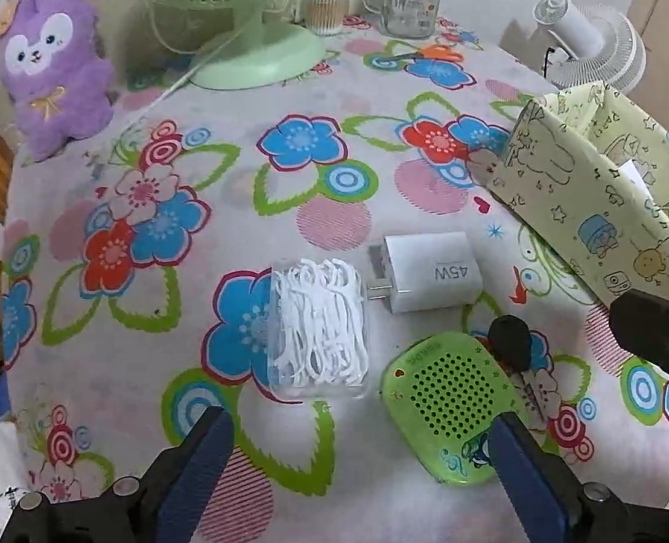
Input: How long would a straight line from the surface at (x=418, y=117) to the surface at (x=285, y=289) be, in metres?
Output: 0.237m
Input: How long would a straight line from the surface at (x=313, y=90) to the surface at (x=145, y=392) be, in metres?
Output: 0.333m
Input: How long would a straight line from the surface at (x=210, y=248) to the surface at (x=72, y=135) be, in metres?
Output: 0.280m
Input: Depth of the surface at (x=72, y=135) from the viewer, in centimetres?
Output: 34.0cm
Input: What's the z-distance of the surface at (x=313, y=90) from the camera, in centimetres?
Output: 37.1cm
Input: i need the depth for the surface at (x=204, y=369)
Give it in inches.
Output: 8.4in
